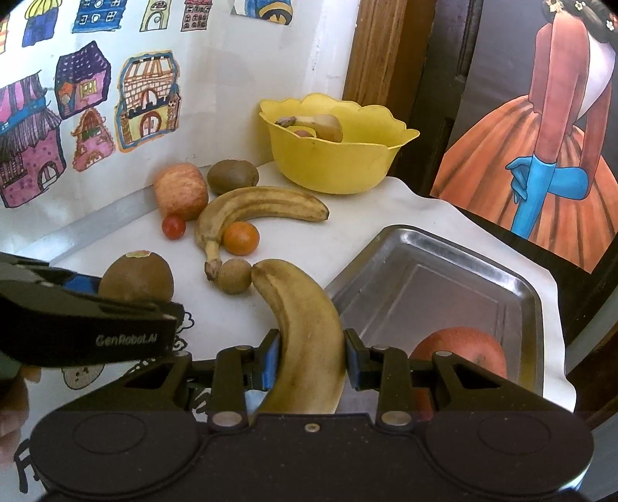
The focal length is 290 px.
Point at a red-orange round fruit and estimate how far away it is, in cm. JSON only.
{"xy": [463, 347], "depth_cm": 14.9}
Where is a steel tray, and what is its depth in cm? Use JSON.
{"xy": [443, 293], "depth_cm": 26.7}
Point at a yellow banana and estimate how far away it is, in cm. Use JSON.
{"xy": [304, 316], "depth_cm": 13.4}
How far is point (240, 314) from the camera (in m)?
0.21
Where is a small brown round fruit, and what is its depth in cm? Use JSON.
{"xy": [233, 276], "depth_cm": 21.7}
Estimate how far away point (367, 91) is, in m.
0.42
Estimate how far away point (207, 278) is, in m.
0.24
